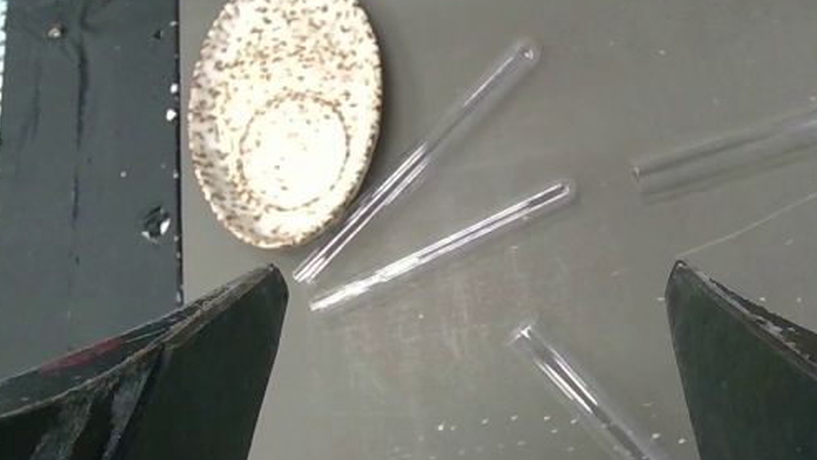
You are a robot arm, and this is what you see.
1. A caption banner slides in from one edge of the photo. From which edge, top or bottom, must it come to cover the round speckled disc at <286, 75> before the test tube at <635, 452>?
top
2. Which side of the test tube at <635, 452> would you tap to send it toward the middle of the picture, right or left?
right
3. Splitting the image with a vertical line between the test tube at <635, 452> and the round speckled disc at <286, 75>, is the round speckled disc at <286, 75> in the right or left part?
left
